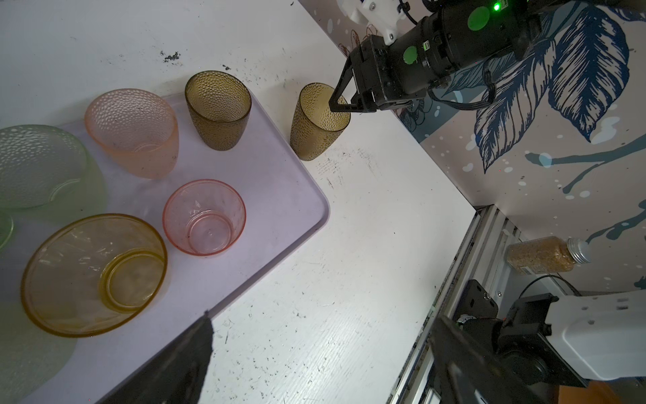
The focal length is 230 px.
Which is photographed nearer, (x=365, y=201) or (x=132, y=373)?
(x=132, y=373)

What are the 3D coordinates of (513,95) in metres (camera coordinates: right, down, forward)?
(0.348, -0.171, 0.411)

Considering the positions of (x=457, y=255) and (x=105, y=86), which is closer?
(x=105, y=86)

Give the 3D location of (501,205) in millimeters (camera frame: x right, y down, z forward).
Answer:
(425, 19, 536)

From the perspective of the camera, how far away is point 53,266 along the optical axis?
17.2 cm

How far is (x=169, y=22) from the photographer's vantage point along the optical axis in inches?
14.93

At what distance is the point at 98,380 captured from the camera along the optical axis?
0.212 metres

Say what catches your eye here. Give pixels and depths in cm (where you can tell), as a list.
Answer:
- amber-yellow tumbler (94,274): 22.3 cm
- smooth pink tumbler (204,216): 28.9 cm
- frosted pale green tumbler (38,164)
- dimpled pink tumbler (133,133)
- dimpled dark brown tumbler (218,108): 33.1 cm

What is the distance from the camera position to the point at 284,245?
321mm

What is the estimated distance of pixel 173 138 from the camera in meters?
0.243

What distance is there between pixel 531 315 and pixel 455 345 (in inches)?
12.06

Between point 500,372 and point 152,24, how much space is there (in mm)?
539

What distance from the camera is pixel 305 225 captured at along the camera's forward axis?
0.343 m

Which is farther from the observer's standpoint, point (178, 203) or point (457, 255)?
point (457, 255)

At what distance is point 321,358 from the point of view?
0.956 ft

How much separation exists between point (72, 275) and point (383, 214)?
39.1 cm

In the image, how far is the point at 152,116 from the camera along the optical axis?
268 mm

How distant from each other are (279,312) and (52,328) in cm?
19.6
